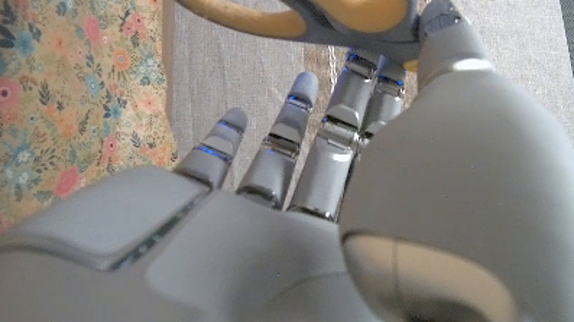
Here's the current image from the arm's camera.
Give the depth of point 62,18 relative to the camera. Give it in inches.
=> 10.6in
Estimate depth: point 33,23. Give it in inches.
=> 9.4in
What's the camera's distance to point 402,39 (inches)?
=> 4.1in
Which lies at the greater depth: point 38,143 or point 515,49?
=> point 515,49
